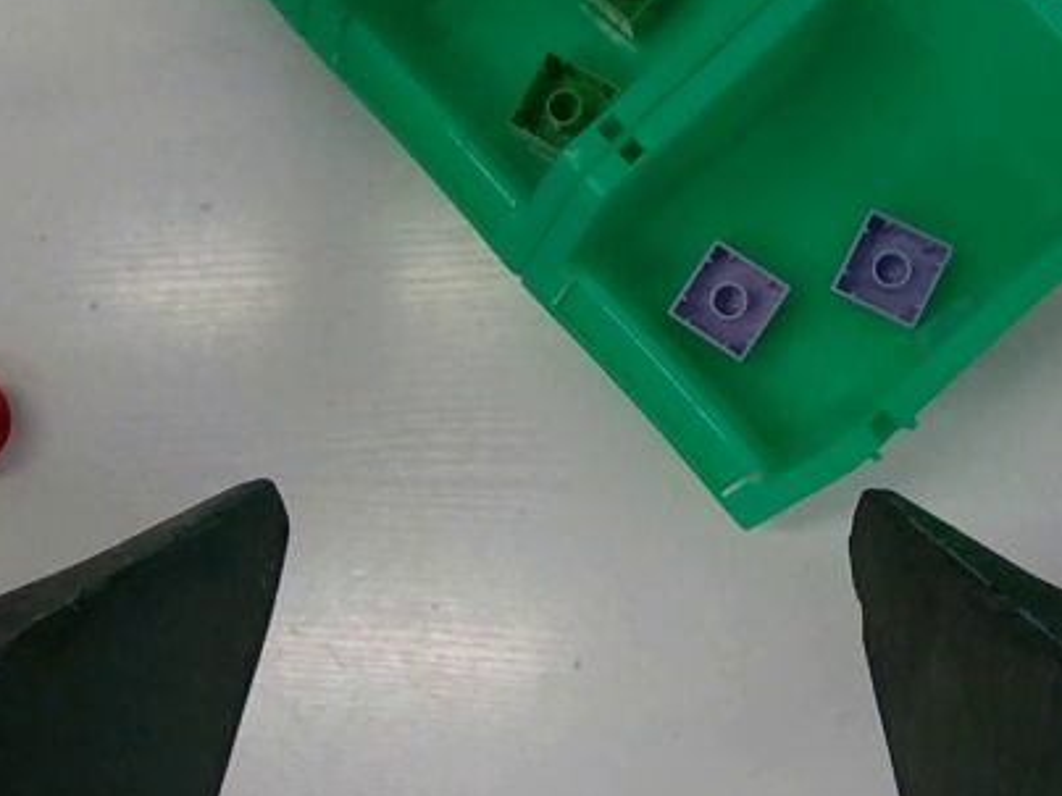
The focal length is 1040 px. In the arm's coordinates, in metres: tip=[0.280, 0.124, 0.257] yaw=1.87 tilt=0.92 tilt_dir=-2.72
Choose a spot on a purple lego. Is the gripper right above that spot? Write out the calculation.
Purple lego: pixel (897, 264)
Going straight down, the gripper lands at: (689, 461)
Offset right in the picture: about 0.072 m
Offset up in the picture: about 0.069 m
Picture right, in the arm's axes = (cos(yaw), sin(yaw)) = (cos(1.87), sin(1.87)) = (-0.295, 0.956)
Picture up, in the arm's axes = (-sin(yaw), cos(yaw)) = (-0.956, -0.295)
Move = offset right * picture right + offset up * picture up = 0.072 * (-0.295, 0.956) + 0.069 * (-0.956, -0.295) = (-0.087, 0.048) m
Goal = tip + move = (0.280, 0.124) + (-0.087, 0.048) = (0.193, 0.172) m
Distance to move = sqrt((-0.087)^2 + 0.048^2) = 0.099 m
Lined up (within 0.02 m)? 0.099 >= 0.02, so no
